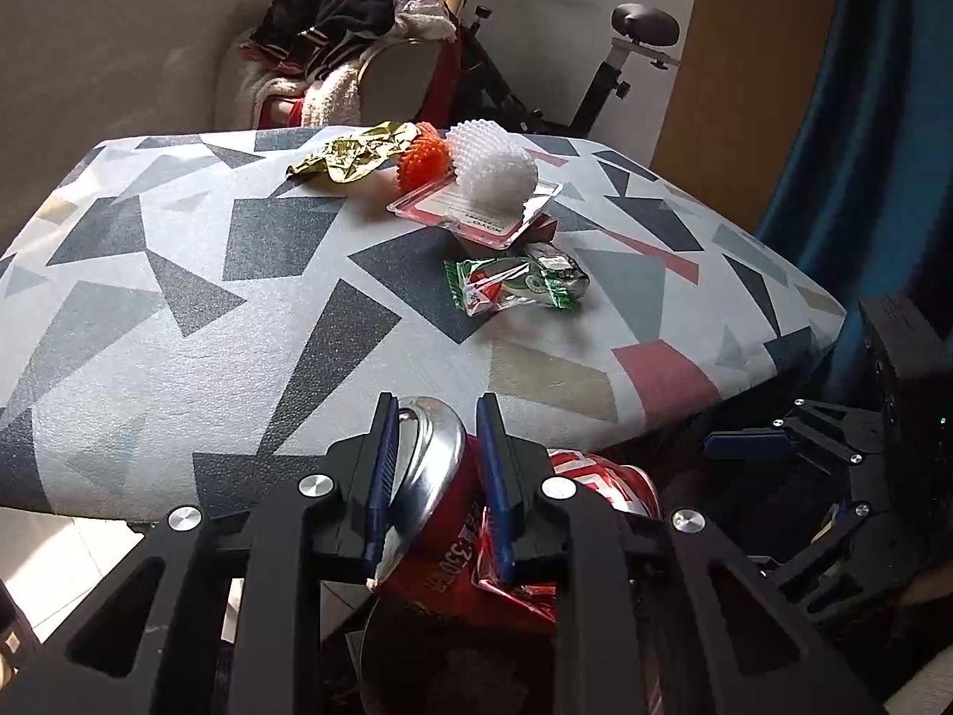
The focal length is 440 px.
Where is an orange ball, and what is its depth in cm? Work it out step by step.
Location: (428, 153)
Edges: (396, 165), (447, 144)
Apparent span = √((447 − 396)² + (165 − 144)²) = 55 px
True span ≈ 5.5 cm
Distance from the camera = focal length × true span ÷ apparent span = 440 × 5.5 ÷ 55 = 44.0 cm
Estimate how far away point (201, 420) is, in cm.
20.7
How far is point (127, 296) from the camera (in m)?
0.272
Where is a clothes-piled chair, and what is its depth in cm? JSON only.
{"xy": [352, 27], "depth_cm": 86.0}
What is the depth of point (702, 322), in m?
0.338
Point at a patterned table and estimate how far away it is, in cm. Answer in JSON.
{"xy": [153, 317], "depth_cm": 26.1}
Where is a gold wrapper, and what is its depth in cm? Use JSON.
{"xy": [345, 158], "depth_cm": 43.3}
